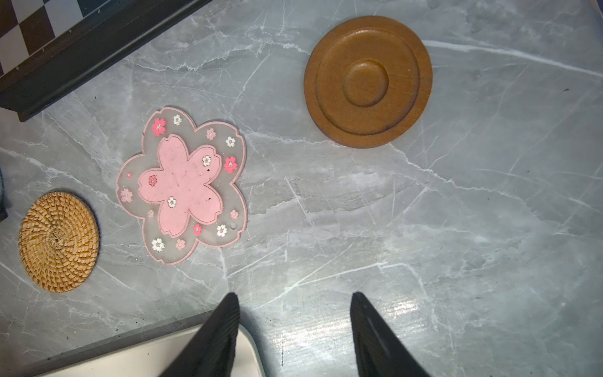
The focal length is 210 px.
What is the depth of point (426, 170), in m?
0.189
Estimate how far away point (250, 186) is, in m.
0.213
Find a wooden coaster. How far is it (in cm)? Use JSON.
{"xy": [367, 79], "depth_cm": 19.3}
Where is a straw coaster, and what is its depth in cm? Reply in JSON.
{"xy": [59, 228], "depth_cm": 24.2}
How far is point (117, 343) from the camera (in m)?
0.235
